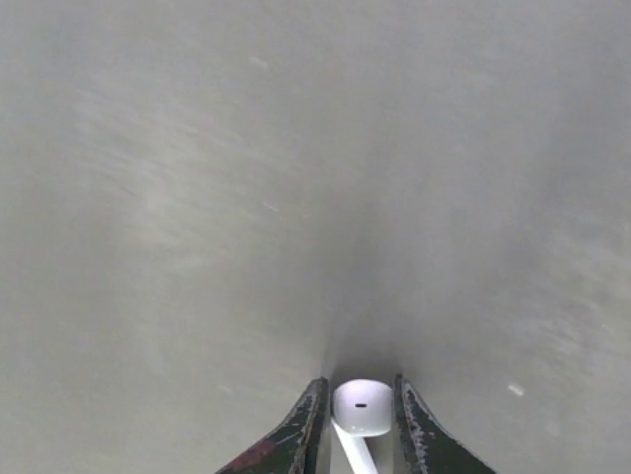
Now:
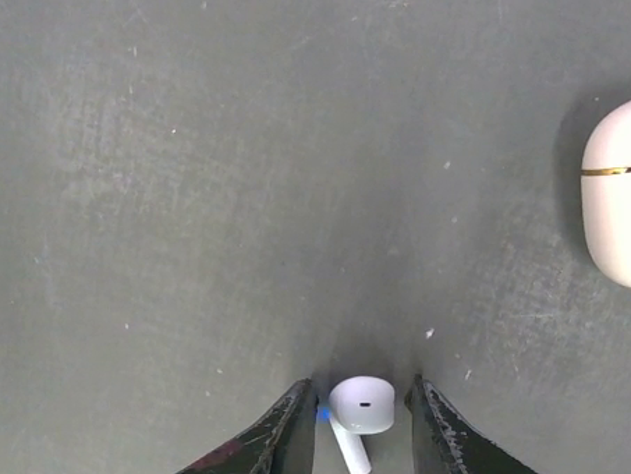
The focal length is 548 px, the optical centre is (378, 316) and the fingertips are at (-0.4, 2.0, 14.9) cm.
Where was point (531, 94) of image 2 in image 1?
[614, 158]
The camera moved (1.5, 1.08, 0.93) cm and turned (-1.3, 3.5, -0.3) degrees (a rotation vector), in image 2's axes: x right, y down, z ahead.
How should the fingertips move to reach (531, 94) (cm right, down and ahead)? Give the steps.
Same point in image 1: (614, 158)
Lens distortion: small
Corrected for the turn = (614, 158) rotated by (1.3, -3.5, 0.3) degrees = (578, 150)
Disparity in y = 150 − 94 = 56 px
Pixels from centre = 150 − 316 = -166 px
Depth = (focal length × move down − pixels from centre × move ahead) / disparity = (548 × 1.08 − (-166) × 0.93) / 56 = (591.84 − (-154.38)) / 56 = 746.22 / 56 = 13.3 cm
Right of the camera = (x − centre x) × depth / focal length = (531 − 378) × 13.3 / 548 = 3.7 cm
Down from the camera = (y − centre y) × depth / focal length = (94 − 316) × 13.3 / 548 = -5.4 cm
Offset = (right, down, depth) − fingertips = (3.7, -5.4, 13.3) − (-0.4, 2.0, 14.9) = (4.1, -7.4, -1.6) cm
Between the fingers? no
